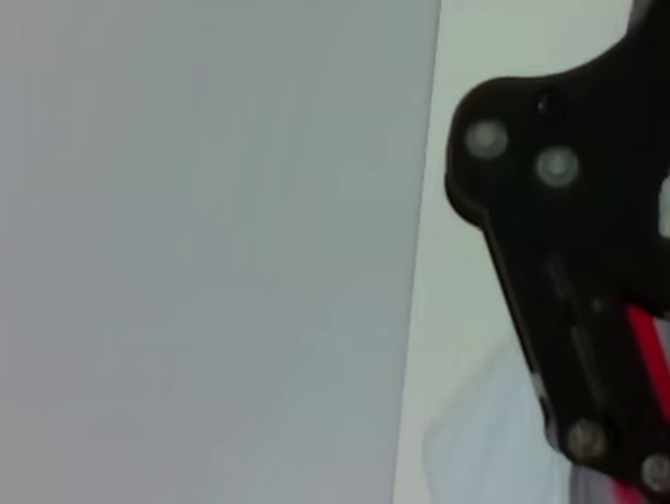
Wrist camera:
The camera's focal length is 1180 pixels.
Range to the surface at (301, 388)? 21.9 inches from the camera.
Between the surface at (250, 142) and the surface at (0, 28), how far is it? Estimated: 5.3 inches.
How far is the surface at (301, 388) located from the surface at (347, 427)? That's roughly 1.1 inches.
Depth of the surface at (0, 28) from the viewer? Maybe 21.9 inches.
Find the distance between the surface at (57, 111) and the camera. 21.8 inches from the camera.
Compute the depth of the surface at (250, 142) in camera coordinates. Approximately 23.6 inches.
